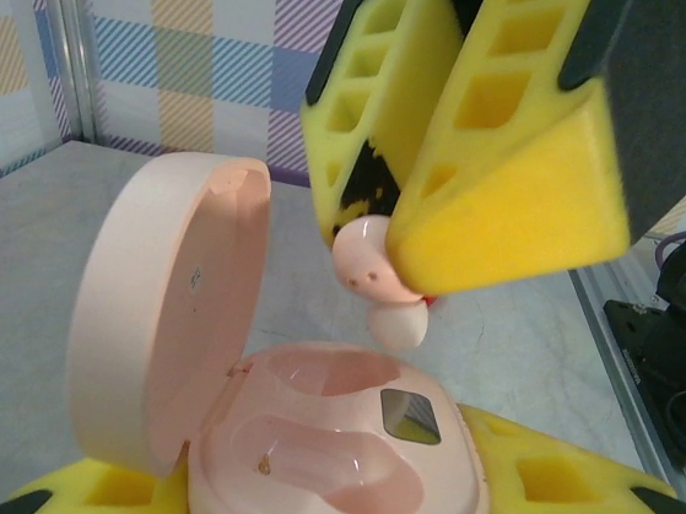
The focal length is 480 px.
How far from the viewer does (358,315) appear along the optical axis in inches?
18.40

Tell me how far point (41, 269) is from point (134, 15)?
1.344 ft

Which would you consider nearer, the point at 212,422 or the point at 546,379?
the point at 212,422

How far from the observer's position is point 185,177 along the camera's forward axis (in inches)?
2.20

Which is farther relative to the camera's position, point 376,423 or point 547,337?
point 547,337

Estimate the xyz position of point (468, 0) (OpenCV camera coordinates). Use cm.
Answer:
(2.7, -5.5, 10.4)

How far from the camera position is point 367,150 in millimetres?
90

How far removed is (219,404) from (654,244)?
0.785 m

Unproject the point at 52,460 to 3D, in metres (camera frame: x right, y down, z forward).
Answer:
(-0.188, 0.132, 0.305)

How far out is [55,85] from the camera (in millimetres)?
694

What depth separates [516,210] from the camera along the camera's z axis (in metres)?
0.071

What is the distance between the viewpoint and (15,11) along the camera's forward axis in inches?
23.56

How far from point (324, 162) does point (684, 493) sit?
0.406 m

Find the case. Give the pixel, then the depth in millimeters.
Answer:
[329, 452], 64 millimeters

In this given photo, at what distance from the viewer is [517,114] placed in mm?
69

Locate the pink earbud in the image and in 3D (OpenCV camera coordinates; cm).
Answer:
(366, 270), at (0.4, 0.2, 7.9)

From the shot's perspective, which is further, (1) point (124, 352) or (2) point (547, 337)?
(2) point (547, 337)

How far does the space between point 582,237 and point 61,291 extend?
0.467 meters

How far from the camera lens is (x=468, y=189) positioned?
0.069 m
